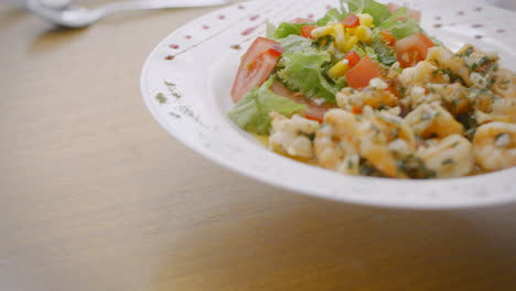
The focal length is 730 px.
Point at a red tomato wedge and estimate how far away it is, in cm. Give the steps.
Position in the image: (255, 66)
Edges: (233, 100), (272, 41)
Apparent size = √((272 - 233)² + (100 - 41)²) = 71 px
Real size ≈ 4.6 cm
Depth = focal length × real size / apparent size = 730 × 4.6 / 71 = 47.3 cm
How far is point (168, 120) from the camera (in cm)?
39.0
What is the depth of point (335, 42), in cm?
47.6
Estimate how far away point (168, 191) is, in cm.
44.2
